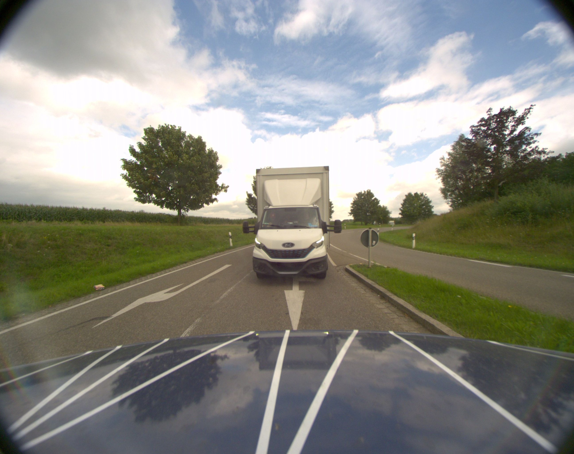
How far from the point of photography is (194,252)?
39.7ft

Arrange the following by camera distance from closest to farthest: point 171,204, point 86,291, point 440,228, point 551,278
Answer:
1. point 86,291
2. point 551,278
3. point 440,228
4. point 171,204

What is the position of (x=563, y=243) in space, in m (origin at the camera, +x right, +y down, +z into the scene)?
(14.28, 0.76, 10.45)

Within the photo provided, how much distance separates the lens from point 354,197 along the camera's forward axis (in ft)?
205

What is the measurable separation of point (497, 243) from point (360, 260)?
10151 millimetres

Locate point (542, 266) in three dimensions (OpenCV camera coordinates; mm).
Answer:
(10712, 1573, 8499)

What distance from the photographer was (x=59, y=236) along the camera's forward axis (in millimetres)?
7781

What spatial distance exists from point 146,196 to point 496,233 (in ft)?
97.0

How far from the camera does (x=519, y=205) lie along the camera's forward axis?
13.4 metres

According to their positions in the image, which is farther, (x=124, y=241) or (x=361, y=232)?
(x=361, y=232)

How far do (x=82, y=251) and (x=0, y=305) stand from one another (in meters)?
3.38

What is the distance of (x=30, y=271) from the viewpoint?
5.92m

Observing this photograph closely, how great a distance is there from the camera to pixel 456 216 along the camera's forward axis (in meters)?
20.4

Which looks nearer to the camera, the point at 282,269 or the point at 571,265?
the point at 282,269

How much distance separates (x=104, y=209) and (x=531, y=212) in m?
41.5

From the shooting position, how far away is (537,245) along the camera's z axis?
36.8 feet

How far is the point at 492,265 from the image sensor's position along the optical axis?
9.00m

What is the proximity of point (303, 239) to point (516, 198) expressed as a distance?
59.6ft

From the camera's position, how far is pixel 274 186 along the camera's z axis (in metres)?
6.88

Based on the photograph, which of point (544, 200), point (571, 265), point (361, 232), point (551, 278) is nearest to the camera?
point (551, 278)

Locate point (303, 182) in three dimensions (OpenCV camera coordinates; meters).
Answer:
(0.57, -1.73, 7.43)

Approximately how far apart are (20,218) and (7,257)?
68.5ft

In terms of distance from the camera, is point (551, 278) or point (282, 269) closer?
point (282, 269)
